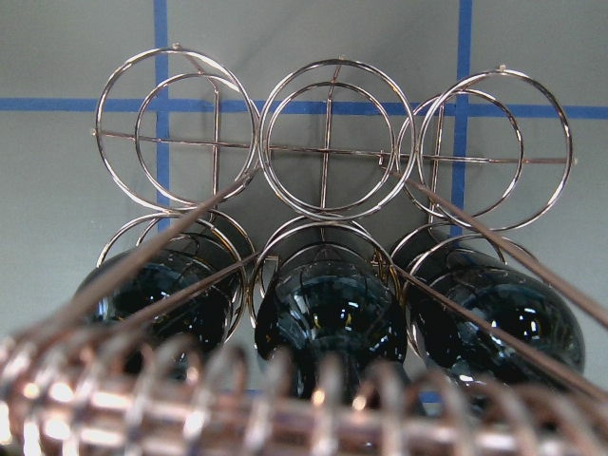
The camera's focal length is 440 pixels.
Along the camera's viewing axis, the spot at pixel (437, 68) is 34cm out.
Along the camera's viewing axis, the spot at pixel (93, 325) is 18cm out.
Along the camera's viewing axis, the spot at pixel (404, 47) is 34cm out.
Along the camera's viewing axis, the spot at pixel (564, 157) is 35cm out.
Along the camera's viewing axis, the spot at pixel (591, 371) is 37cm out.
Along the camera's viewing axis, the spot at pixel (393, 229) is 35cm out.
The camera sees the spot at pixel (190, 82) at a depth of 34cm.
